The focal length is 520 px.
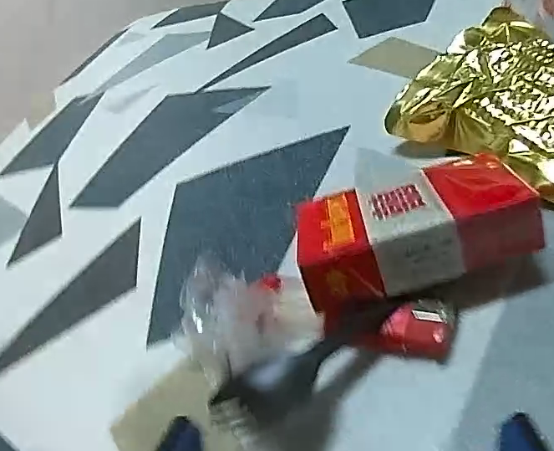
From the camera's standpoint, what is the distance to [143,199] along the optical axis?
0.331 metres

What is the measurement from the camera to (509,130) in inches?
8.68

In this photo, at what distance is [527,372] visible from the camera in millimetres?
153

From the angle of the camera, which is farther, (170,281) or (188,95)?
(188,95)

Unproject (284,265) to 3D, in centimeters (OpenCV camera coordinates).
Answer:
(0.3, 1.8, 23.6)

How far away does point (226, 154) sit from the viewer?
1.091 feet

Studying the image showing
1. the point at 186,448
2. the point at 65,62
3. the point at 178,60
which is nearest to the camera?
the point at 186,448

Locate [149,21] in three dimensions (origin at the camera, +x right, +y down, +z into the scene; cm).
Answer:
(-19.2, -30.2, 70.3)

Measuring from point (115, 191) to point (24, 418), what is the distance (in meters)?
0.175

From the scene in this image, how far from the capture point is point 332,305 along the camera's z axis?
18.4 cm

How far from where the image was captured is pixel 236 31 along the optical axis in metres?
0.535

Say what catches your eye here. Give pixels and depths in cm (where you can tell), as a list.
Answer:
- black plastic fork (286, 374): 16.2 cm
- crumpled clear wrapper (227, 311)
- small red packet (419, 328): 17.2 cm
- gold foil wrapper (536, 102): 21.6 cm

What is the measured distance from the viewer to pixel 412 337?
0.565 ft

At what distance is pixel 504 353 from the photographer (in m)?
0.162

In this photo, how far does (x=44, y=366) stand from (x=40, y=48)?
1.062 metres

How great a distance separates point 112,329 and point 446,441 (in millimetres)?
172

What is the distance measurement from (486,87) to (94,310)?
236 millimetres

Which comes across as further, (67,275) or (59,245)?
(59,245)
